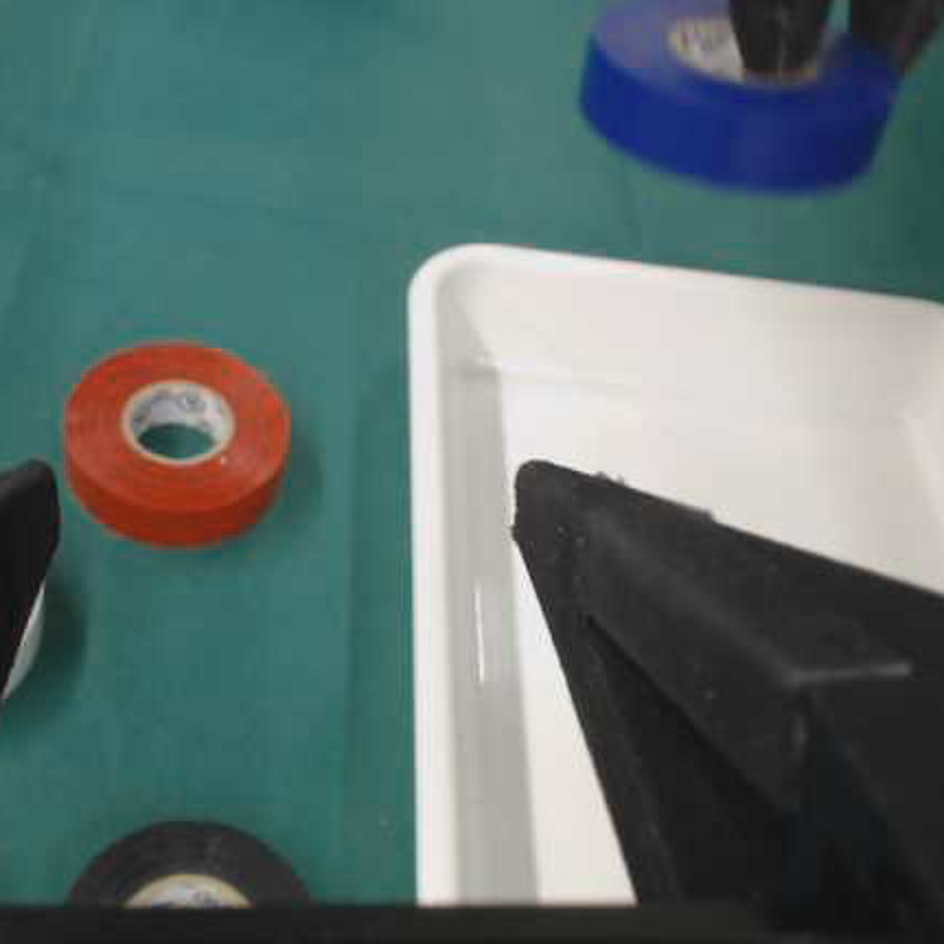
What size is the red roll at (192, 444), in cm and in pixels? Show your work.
True span: about 7.0 cm
Edge pixels: (64, 444), (288, 444)
Apparent span = 288 - 64 = 224 px
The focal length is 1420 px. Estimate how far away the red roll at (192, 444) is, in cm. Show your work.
Distance = focal length * true span / apparent span = 1420 * 7.0 / 224 = 44.4 cm
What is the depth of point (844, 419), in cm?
52.7
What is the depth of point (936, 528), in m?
0.498
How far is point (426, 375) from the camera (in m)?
0.452
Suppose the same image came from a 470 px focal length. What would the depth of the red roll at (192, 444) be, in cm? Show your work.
Distance = focal length * true span / apparent span = 470 * 7.0 / 224 = 14.7 cm
